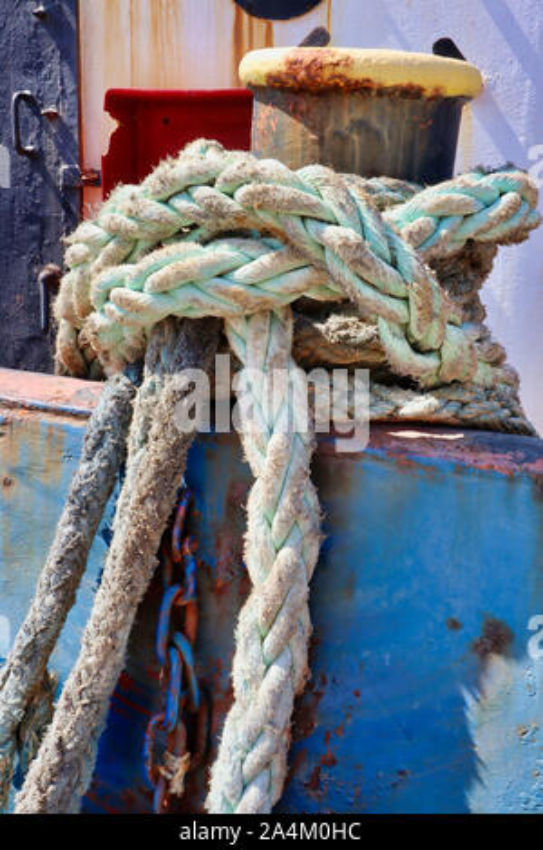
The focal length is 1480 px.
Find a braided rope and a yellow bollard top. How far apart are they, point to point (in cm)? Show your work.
Braided rope: pixel (254, 304), depth ≈ 186.2 cm
Yellow bollard top: pixel (361, 71), depth ≈ 198.3 cm
Offset across the image ≈ 35.1 cm
Depth offset = 198.3 - 186.2 = 12.1 cm
Distance = √(offset across the image² + depth offset²) = √(35.1² + 12.1²) = 37.1 cm
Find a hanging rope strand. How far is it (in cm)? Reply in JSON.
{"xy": [120, 570], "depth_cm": 186.7}
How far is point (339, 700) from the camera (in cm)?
190.1
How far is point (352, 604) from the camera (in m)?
1.893
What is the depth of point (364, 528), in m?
1.887
